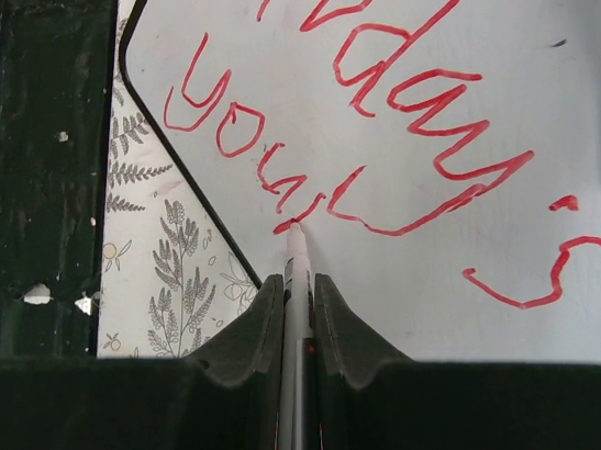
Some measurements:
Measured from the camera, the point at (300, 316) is 12.5 cm away.
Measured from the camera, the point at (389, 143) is 15.6 cm away.
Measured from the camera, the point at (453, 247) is 15.1 cm away.
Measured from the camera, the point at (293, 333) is 11.7 cm away.
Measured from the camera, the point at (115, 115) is 24.3 cm away.
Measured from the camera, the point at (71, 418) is 3.1 cm away.
